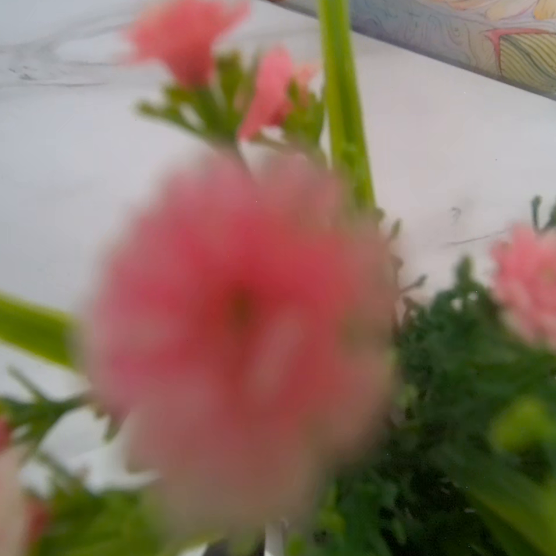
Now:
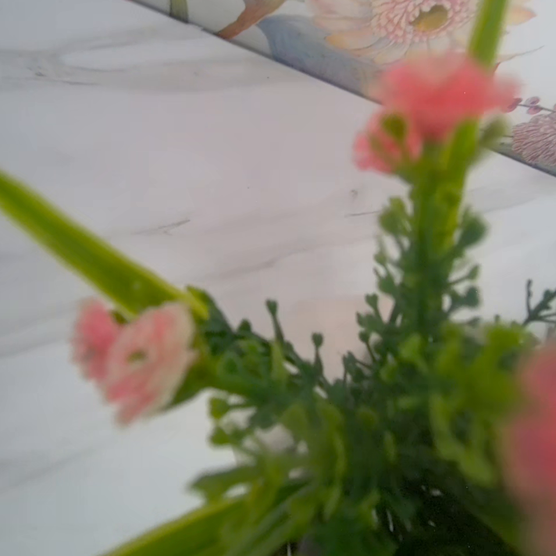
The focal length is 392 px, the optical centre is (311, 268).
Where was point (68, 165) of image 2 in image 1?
[66, 203]
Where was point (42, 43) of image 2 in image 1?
[29, 33]
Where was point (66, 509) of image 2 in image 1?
out of view
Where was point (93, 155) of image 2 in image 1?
[99, 186]
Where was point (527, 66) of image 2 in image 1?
out of view
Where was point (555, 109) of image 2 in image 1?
out of view
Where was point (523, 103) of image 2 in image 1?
out of view
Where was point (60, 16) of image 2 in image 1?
out of view
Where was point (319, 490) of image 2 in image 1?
moved
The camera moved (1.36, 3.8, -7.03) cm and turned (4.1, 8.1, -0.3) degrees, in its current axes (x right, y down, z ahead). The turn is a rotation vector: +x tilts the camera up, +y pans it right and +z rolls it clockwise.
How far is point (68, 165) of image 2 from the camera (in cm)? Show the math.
In image 1: (66, 203)
Lens distortion: small, but non-square pixels can throw off triangulation
Depth by eye ≈ 20.9 cm
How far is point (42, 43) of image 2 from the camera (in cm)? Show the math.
In image 1: (29, 33)
Lens distortion: small, but non-square pixels can throw off triangulation
Depth by eye ≈ 21.7 cm
